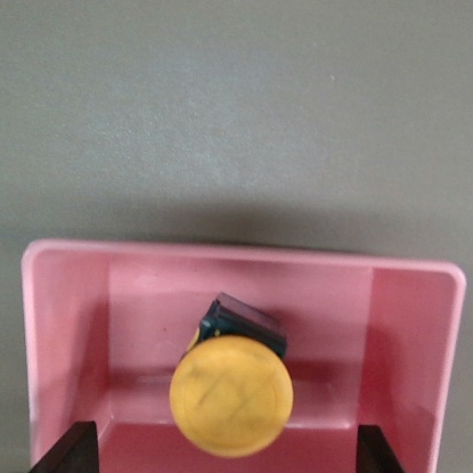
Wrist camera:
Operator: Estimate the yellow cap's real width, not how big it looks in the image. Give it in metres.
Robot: Close to 0.038 meters.
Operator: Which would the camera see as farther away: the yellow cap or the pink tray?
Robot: It's the pink tray.
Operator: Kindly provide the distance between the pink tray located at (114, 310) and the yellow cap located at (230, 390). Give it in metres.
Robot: Just about 0.096 meters.
